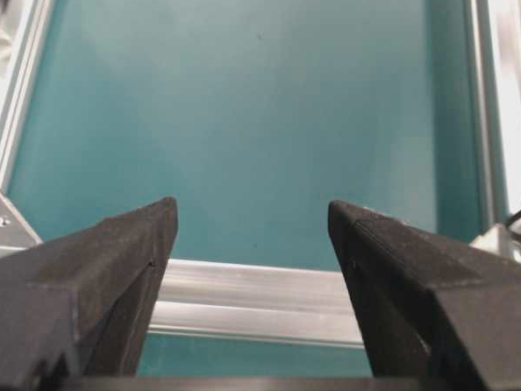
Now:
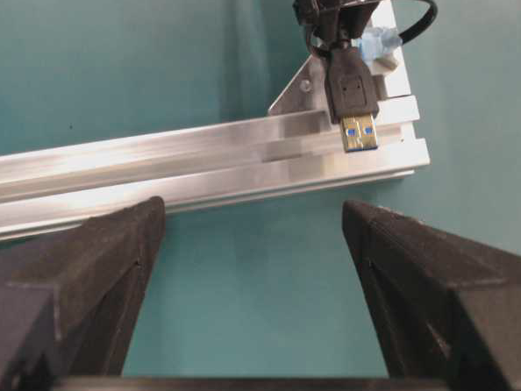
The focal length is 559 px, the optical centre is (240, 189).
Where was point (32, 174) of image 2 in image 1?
[231, 284]
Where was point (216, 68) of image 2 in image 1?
hidden
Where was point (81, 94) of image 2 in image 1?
[268, 218]
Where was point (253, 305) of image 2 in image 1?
out of view
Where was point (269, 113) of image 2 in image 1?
hidden
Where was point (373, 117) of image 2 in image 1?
out of view
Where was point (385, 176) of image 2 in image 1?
out of view
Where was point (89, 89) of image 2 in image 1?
[276, 216]
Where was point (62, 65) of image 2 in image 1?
[257, 189]
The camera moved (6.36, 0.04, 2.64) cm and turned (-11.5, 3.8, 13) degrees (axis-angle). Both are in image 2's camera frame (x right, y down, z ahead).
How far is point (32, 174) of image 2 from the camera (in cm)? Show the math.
In image 1: (231, 284)
Lens distortion: small
Without the rotation = (231, 284) rotated by (11.5, -3.8, -13) degrees = (203, 176)
Disparity in x = 203 - 32 = 171 px
Pixels from centre = 203 - 240 = -37 px
Depth = (focal length * move right - pixels from centre * move ahead) / disparity = (559 * 6.36 - (-37) * 2.64) / 171 = (3555.24 - (-97.68)) / 171 = 3652.92 / 171 = 21.4 cm
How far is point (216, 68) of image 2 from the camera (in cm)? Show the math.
In image 1: hidden, so can't triangulate
Depth by eye: about 25.4 cm
